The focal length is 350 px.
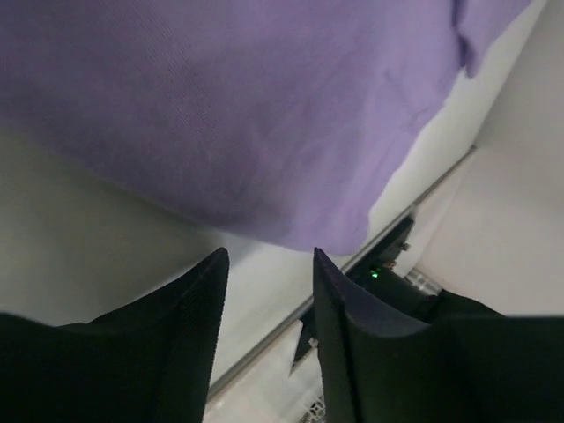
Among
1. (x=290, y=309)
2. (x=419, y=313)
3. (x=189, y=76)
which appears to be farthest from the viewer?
(x=419, y=313)

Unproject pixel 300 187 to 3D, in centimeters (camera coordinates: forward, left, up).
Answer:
(17.6, -0.9, 1.4)

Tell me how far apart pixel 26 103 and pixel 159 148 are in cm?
3.5

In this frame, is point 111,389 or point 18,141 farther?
point 18,141

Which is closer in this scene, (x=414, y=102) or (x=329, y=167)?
(x=329, y=167)

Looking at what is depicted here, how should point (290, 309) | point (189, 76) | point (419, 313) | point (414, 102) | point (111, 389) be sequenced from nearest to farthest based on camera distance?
point (111, 389)
point (189, 76)
point (414, 102)
point (290, 309)
point (419, 313)

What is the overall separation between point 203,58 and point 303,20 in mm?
41

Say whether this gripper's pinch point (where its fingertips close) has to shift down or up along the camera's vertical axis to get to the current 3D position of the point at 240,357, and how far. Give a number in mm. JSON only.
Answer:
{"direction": "down", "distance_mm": 85}

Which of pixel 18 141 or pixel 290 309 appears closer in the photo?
pixel 18 141

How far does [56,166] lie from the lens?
3.17 inches

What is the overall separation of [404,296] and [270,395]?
0.169m

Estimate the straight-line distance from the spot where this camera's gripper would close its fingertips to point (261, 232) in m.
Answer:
0.023

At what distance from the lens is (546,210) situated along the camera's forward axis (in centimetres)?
48.5

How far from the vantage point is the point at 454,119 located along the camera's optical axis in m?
0.335

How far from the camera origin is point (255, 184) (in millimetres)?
146

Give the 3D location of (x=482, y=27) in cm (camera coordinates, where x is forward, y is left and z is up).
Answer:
(23.4, -13.7, 12.8)

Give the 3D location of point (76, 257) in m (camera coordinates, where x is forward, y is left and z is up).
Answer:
(0.098, 0.059, -0.012)

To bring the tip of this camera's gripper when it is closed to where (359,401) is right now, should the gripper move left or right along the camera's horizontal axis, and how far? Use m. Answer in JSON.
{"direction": "right", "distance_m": 0.020}

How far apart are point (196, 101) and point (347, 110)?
0.300ft

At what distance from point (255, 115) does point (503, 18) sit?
0.818 ft

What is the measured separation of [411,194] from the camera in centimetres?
36.8

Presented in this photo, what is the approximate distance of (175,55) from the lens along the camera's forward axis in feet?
0.290

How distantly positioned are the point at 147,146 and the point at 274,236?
0.098m

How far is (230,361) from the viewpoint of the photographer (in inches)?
9.43

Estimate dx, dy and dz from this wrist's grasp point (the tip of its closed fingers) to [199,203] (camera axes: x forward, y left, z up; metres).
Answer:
(-0.023, 0.024, 0.021)

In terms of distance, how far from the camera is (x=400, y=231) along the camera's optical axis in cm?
37.9

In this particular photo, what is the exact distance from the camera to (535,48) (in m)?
0.403
